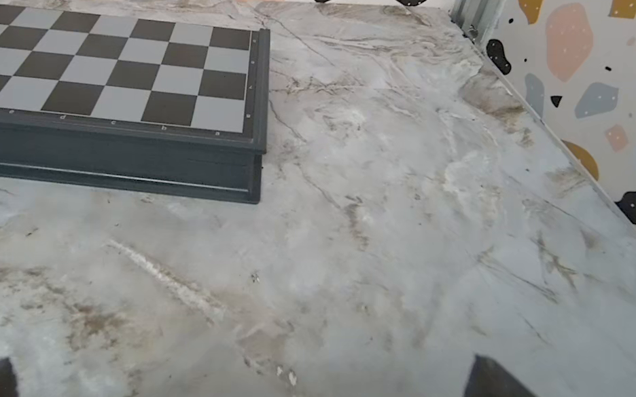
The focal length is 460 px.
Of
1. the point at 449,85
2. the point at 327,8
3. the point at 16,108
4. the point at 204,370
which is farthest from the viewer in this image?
the point at 327,8

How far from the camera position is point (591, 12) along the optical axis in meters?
0.395

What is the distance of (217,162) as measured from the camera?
9.46 inches

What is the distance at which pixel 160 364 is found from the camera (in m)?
0.193

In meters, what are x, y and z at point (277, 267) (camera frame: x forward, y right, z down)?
(0.235, -0.022, 0.031)

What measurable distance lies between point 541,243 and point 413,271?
0.265 ft

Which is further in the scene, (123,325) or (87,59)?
(87,59)

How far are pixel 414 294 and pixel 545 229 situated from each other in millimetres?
98

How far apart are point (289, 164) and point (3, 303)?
16.5cm

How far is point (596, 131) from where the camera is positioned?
40.4 centimetres

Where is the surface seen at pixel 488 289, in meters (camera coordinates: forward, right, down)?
(0.253, 0.082, 0.040)

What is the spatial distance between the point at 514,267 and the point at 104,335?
0.206 m

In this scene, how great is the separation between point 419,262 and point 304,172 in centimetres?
7.9

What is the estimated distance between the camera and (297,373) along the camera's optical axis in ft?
0.669

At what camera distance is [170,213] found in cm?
24.2

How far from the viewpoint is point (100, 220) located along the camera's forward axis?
230 millimetres

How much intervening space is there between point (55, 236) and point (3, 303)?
0.037 metres

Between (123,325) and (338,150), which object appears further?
(338,150)

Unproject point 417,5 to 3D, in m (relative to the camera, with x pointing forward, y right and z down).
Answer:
(0.501, 0.107, -0.199)

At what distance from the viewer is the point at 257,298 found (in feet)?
0.726

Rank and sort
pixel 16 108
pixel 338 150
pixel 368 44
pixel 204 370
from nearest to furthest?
pixel 204 370 → pixel 16 108 → pixel 338 150 → pixel 368 44

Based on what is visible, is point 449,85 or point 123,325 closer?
point 123,325

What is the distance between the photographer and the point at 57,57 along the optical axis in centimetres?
25.2
